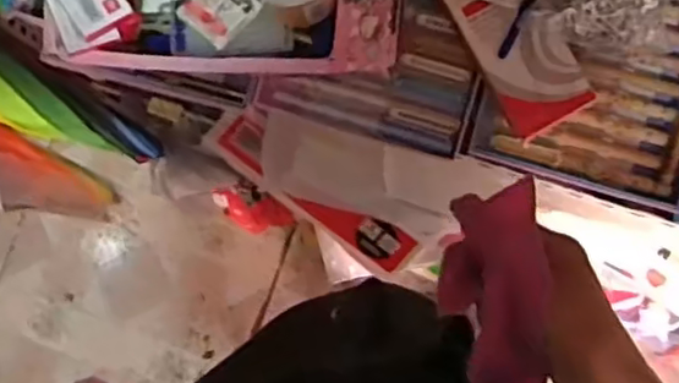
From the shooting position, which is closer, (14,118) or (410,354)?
(410,354)

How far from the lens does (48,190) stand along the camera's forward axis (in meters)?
0.772

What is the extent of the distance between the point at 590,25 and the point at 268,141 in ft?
1.301

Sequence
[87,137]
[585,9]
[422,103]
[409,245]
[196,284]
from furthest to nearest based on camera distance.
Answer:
[196,284], [409,245], [87,137], [422,103], [585,9]

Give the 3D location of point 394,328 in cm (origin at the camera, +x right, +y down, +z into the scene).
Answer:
(4.0, 9.9, 56.0)

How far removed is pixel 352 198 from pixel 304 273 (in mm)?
670

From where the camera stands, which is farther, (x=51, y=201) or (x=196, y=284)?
(x=196, y=284)

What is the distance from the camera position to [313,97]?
599 mm

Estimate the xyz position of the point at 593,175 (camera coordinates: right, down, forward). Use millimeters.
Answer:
(196, -12, 592)

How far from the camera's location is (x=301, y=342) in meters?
0.576

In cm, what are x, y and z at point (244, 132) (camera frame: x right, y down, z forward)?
(-10.7, -6.6, 87.5)

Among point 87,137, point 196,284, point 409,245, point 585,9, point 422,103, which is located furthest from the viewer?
point 196,284

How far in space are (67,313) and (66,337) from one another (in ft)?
0.142

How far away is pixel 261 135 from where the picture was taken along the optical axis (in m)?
0.864

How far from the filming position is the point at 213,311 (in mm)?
1475

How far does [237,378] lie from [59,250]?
1016 mm

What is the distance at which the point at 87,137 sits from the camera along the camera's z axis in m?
0.745

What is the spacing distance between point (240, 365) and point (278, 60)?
8.79 inches

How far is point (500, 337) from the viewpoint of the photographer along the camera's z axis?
0.448 meters

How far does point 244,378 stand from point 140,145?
38.9cm

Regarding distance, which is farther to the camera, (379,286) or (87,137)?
(87,137)

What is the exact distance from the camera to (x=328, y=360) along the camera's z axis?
21.98 inches

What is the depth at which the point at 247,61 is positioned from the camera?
0.559 m
